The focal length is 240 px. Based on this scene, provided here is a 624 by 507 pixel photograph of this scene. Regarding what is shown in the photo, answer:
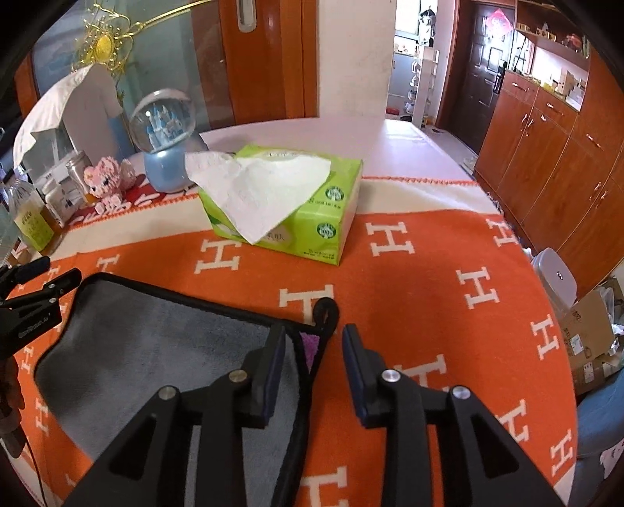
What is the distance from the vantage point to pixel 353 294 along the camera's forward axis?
20.2 cm

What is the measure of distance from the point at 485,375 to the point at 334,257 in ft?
0.57

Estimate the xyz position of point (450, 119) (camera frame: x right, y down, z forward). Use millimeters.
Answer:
(1709, -1852, 2178)

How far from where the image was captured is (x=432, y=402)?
0.218ft

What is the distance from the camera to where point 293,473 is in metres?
0.11

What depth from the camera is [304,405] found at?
13.4cm

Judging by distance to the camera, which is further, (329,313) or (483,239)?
(483,239)

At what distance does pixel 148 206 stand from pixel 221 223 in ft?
0.58

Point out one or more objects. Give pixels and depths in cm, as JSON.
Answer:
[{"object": "tissue box", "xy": [289, 199], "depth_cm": 17.4}, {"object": "orange blanket", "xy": [410, 281], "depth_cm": 20.8}]

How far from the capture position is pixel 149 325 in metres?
0.17

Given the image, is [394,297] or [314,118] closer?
[394,297]

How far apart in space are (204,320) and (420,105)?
293.5 centimetres

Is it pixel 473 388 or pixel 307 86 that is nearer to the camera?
pixel 473 388

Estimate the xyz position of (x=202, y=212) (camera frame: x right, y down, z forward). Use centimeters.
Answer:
(-13.6, -6.9, 26.7)

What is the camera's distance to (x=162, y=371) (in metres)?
0.15

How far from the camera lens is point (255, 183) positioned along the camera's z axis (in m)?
0.18

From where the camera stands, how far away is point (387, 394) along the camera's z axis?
0.07 metres

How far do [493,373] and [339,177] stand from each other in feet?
0.72
